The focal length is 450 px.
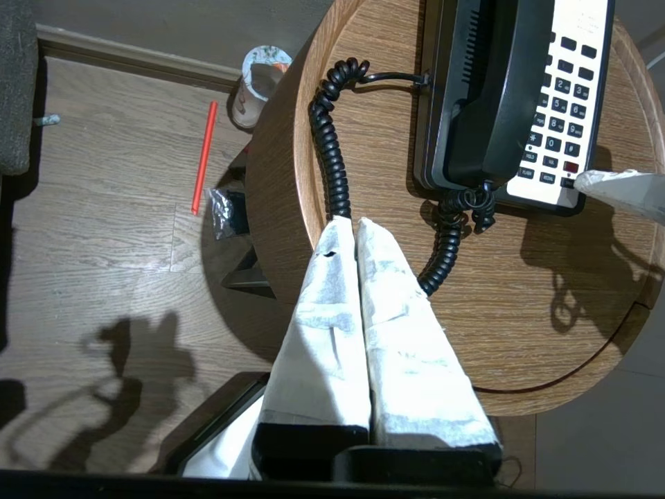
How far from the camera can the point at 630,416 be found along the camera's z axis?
37.17 inches

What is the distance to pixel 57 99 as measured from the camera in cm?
79.9

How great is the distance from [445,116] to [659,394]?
2.884 ft

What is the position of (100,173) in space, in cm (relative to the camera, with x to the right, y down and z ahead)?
(-43.3, -14.2, 82.0)

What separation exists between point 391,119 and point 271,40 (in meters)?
0.509

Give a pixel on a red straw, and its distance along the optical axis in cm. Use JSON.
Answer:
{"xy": [204, 156], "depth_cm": 90.2}

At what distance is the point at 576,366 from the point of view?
1.380 feet

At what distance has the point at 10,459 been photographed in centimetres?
73.5

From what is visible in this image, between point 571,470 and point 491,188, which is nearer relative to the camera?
point 491,188

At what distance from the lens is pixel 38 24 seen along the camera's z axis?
2.380 ft

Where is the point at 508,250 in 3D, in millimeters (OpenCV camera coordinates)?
(154, 1, 399)

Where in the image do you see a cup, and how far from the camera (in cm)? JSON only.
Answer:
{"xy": [262, 77], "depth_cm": 78.1}

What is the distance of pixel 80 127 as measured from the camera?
2.663ft

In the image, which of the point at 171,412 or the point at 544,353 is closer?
the point at 544,353

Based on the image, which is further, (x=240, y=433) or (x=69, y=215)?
(x=69, y=215)

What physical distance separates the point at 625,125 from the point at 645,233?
4.36 inches

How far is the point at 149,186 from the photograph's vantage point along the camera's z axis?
2.808ft

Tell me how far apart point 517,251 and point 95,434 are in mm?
786

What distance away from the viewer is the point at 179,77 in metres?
0.878
